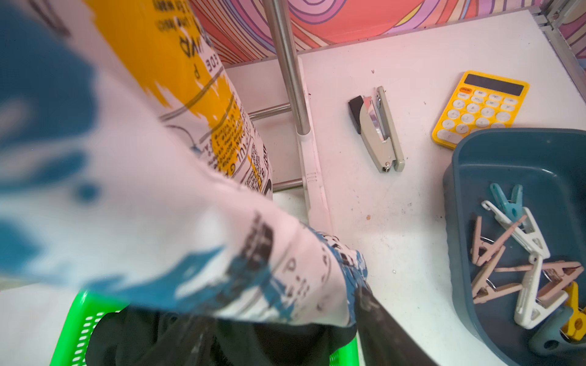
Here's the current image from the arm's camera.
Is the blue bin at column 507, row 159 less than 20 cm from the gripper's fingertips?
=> no
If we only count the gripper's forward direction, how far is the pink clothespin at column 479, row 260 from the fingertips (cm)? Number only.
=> 13
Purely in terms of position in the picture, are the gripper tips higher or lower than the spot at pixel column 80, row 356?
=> higher
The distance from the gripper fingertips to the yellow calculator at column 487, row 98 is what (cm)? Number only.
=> 44
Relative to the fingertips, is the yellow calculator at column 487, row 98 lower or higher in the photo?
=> higher
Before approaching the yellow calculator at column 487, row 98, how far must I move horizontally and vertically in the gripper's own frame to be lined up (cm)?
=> 33 to the right / 5 up
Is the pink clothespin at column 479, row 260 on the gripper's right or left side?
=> right
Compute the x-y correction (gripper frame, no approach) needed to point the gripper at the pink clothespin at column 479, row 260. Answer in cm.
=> 24 to the right / 11 down
